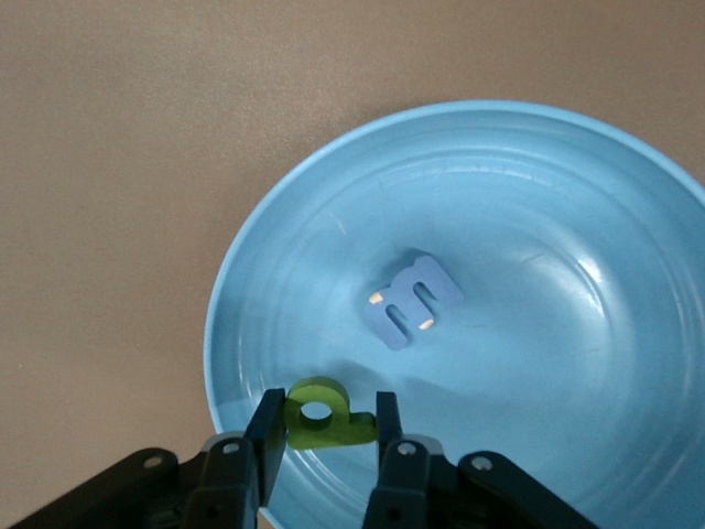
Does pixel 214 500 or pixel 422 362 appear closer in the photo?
pixel 214 500

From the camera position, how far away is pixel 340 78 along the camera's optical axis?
0.163m

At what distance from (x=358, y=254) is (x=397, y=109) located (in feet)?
0.188

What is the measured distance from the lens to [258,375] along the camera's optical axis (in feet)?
0.586

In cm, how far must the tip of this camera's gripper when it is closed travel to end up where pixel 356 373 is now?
2.7

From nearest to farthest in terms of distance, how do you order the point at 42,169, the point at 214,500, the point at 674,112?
the point at 214,500
the point at 674,112
the point at 42,169

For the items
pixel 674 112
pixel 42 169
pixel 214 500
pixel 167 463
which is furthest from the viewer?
pixel 42 169

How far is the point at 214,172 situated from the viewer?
17.7 cm

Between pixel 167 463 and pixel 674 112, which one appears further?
pixel 674 112

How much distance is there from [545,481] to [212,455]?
141 millimetres

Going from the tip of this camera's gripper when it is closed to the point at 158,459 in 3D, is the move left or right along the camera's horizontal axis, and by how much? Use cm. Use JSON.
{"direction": "left", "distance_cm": 4.1}

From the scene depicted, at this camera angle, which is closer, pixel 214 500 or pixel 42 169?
pixel 214 500

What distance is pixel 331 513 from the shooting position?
0.187 m

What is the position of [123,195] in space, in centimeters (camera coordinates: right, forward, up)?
(-10.1, 18.4, 3.2)

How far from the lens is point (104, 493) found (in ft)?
0.317

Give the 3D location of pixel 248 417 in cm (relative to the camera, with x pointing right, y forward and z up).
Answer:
(-4.5, 17.9, -6.2)

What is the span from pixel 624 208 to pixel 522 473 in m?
0.098

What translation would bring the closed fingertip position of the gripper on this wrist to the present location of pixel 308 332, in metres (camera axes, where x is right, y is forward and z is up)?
(-0.009, 0.014, 0.036)

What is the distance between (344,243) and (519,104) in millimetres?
78

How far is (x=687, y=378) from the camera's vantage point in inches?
6.17

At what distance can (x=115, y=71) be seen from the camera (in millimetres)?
174

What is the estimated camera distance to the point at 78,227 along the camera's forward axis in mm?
190

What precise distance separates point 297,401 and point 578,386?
11.2 centimetres

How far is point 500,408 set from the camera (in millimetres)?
177

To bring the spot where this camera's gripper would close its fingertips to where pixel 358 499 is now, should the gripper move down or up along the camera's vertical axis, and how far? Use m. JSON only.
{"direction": "down", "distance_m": 0.041}

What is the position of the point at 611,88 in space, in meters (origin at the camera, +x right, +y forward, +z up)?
(0.092, 0.152, 0.065)

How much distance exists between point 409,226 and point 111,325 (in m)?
0.145
